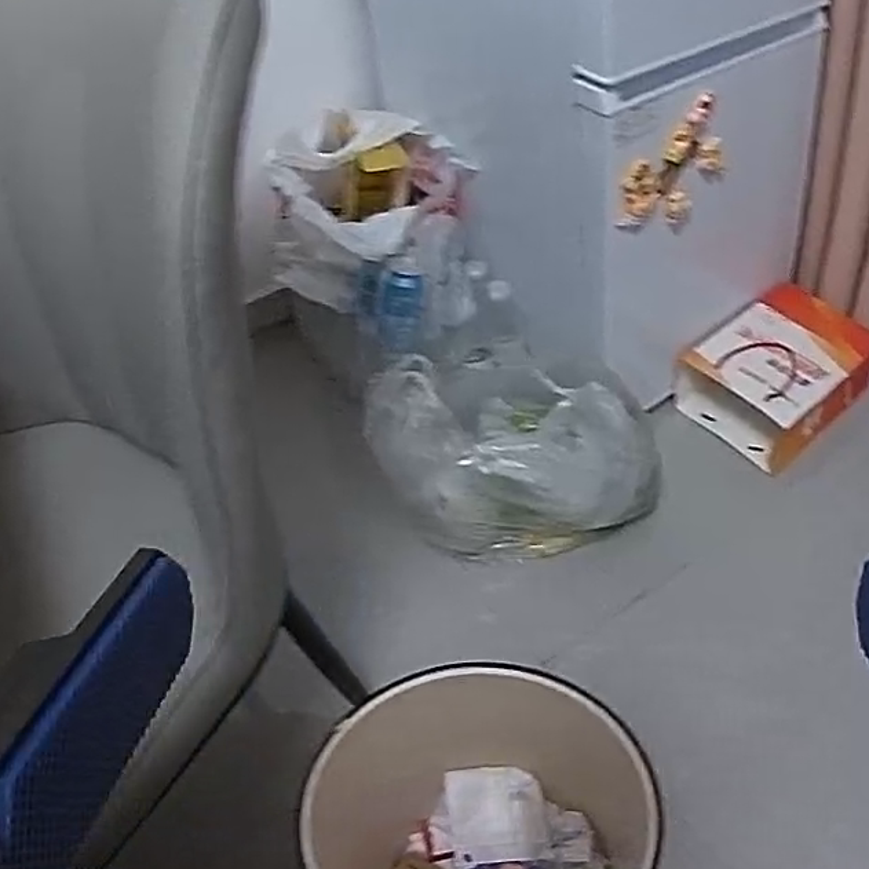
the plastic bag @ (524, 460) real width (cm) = 36.3
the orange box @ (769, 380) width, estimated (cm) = 23.2
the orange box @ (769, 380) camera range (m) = 1.215
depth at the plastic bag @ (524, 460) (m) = 1.023
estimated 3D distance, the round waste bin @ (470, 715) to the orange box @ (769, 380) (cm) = 76.1
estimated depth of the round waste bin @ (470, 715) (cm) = 60.9
